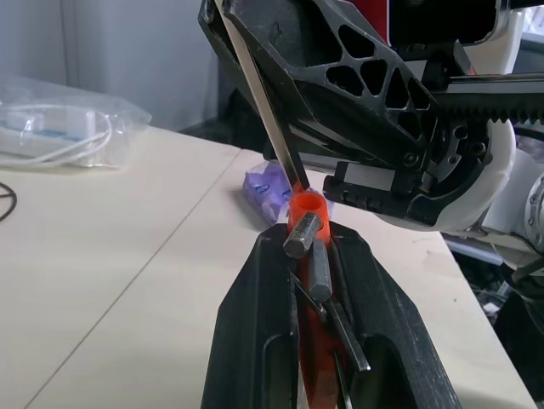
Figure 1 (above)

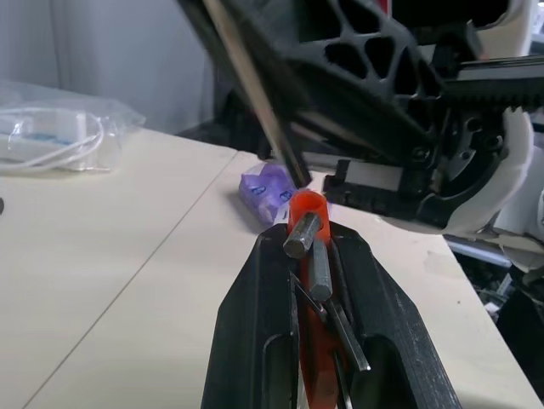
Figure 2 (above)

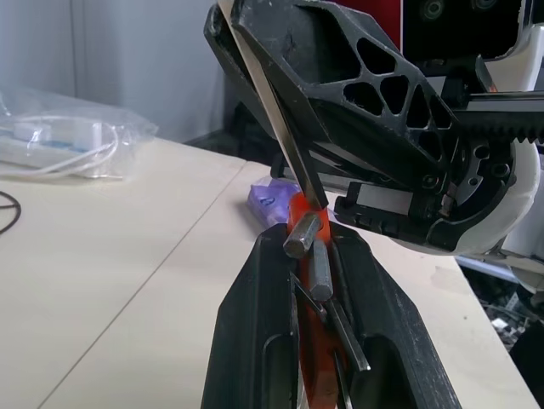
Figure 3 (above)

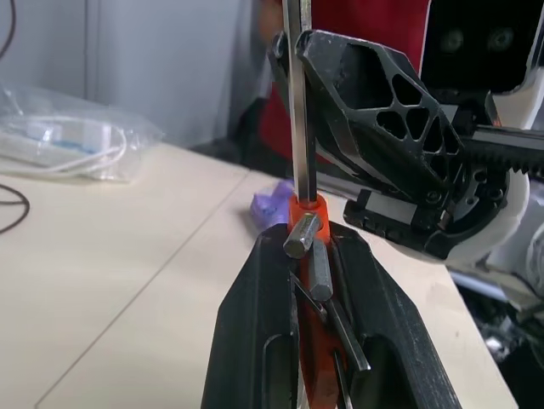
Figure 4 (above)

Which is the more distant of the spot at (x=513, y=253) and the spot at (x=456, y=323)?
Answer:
My answer is the spot at (x=456, y=323).
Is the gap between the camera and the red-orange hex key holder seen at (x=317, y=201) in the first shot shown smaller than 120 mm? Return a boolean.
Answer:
true
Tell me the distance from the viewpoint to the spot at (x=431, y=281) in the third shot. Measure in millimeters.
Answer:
It's 450 mm away.
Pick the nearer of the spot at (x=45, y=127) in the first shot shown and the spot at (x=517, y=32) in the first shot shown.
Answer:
Closer: the spot at (x=517, y=32) in the first shot shown
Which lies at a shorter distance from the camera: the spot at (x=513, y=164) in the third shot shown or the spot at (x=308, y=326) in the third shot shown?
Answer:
The nearer one is the spot at (x=308, y=326) in the third shot shown.
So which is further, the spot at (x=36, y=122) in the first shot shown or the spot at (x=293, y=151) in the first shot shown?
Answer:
I think the spot at (x=36, y=122) in the first shot shown.
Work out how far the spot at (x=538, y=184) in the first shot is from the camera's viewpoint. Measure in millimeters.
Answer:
Its depth is about 180 mm.
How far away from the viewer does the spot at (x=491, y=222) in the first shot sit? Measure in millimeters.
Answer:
178 mm from the camera.
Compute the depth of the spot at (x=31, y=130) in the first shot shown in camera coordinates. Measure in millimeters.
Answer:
It's about 483 mm away.
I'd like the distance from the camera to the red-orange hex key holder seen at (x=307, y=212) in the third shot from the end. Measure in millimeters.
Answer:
Somewhere near 84 mm.
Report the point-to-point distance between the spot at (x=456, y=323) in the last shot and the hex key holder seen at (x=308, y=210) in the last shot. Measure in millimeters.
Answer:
439 mm or so.
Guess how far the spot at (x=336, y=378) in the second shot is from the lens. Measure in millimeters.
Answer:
About 64 mm from the camera.
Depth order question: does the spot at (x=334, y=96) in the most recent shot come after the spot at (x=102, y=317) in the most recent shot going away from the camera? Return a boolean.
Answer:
false
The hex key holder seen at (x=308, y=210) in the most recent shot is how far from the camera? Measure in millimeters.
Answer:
Maybe 79 mm.
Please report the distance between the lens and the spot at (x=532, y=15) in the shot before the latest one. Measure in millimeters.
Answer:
The depth is 97 mm.
